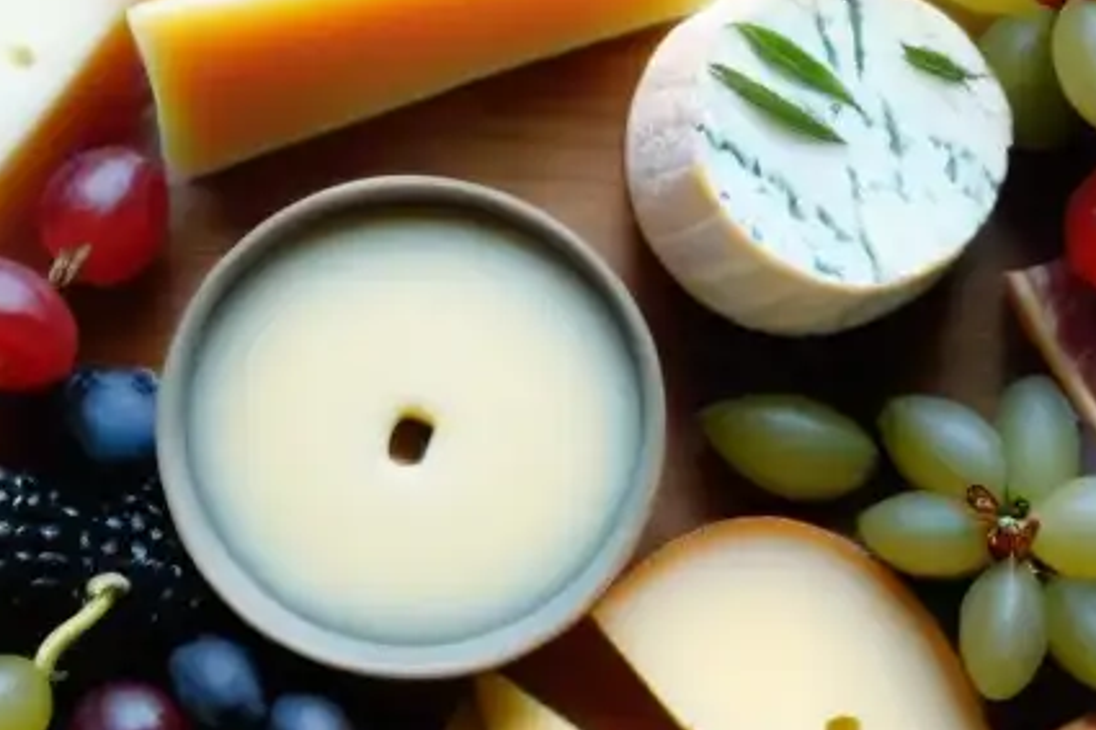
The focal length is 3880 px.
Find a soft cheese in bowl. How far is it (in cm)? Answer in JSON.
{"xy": [408, 426], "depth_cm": 64.1}
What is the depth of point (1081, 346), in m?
0.657
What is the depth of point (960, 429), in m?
0.641
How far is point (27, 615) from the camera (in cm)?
63.7
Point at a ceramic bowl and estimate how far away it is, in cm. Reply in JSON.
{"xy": [339, 641], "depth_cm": 62.8}
